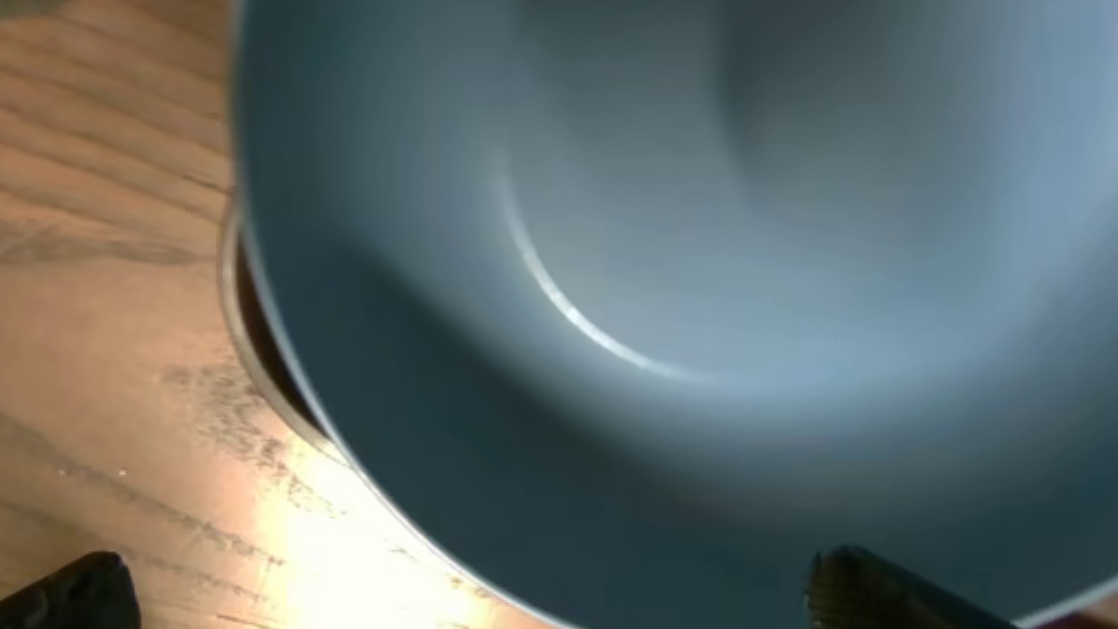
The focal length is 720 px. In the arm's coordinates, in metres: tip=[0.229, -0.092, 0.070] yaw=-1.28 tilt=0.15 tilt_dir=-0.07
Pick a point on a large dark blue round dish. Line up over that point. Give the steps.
Large dark blue round dish: pixel (706, 199)
Spot straight below the gripper: (451, 428)
Gap right in the image: about 0.057 m
Gap up in the image: about 0.041 m
Image right, in the arm's axes = (cos(yaw), sin(yaw)) = (cos(-1.28), sin(-1.28)) = (0.287, -0.958)
Image up, in the arm's axes = (-sin(yaw), cos(yaw)) = (0.958, 0.287)
Move = gap right * image right + gap up * image up = 0.057 * (0.287, -0.958) + 0.041 * (0.958, 0.287) = (0.056, -0.043) m
New position = tip + move = (0.229, -0.092) + (0.056, -0.043) = (0.285, -0.135) m
Length of the move = sqrt(0.056^2 + (-0.043)^2) = 0.071 m
Already lined up (within 0.02 m)? 0.071 >= 0.02, so no
